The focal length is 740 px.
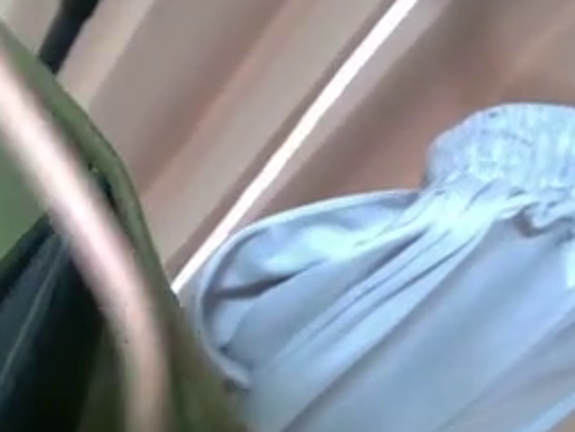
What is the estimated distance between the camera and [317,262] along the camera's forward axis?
0.329 meters

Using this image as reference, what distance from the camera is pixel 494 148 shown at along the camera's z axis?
0.314m

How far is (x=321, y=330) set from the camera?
0.335m

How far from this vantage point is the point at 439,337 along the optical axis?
32.7cm

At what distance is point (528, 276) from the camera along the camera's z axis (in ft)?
1.022

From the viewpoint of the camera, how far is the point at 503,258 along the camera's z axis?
30.8 cm

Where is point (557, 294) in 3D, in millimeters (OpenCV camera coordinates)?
(118, 34, 314)

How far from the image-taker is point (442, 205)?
1.020 feet

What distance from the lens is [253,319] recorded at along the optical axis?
344 mm

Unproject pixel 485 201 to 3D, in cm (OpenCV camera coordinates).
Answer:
(8.3, -0.6, 30.5)

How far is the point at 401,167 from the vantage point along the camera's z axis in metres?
0.766

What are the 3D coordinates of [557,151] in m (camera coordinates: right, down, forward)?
(0.114, -0.027, 0.305)
